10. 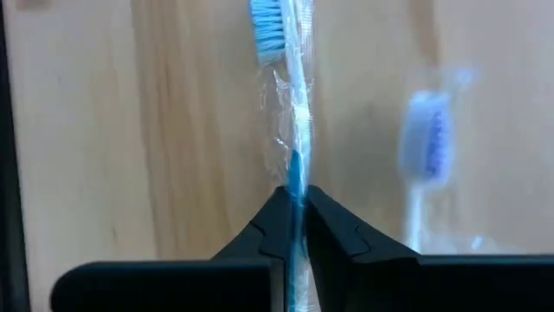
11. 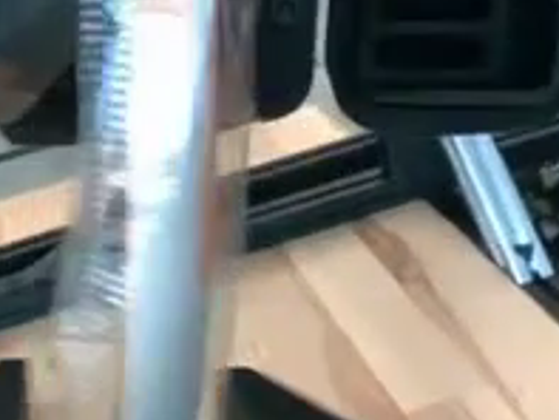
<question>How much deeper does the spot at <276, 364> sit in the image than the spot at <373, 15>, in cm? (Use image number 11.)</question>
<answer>Taking the spot at <373, 15> as the reference, the spot at <276, 364> is farther away by 31.8 centimeters.</answer>
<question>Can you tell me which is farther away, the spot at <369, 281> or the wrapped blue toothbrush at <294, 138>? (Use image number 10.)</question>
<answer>Looking at the spot at <369, 281> and the wrapped blue toothbrush at <294, 138>, the one further back is the wrapped blue toothbrush at <294, 138>.</answer>
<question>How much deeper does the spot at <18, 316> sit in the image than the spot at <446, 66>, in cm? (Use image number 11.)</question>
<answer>The depth offset of the spot at <18, 316> relative to the spot at <446, 66> is 36.6 centimeters.</answer>
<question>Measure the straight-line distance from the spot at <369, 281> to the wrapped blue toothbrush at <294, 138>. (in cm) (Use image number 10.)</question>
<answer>The segment joining the spot at <369, 281> and the wrapped blue toothbrush at <294, 138> has a length of 5.9 centimeters.</answer>
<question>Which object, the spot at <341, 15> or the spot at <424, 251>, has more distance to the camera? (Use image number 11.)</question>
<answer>Seen from the camera, of the spot at <341, 15> and the spot at <424, 251> the further one is the spot at <424, 251>.</answer>
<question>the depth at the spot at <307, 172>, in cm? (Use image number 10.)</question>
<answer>The depth of the spot at <307, 172> is 10.3 centimeters.</answer>
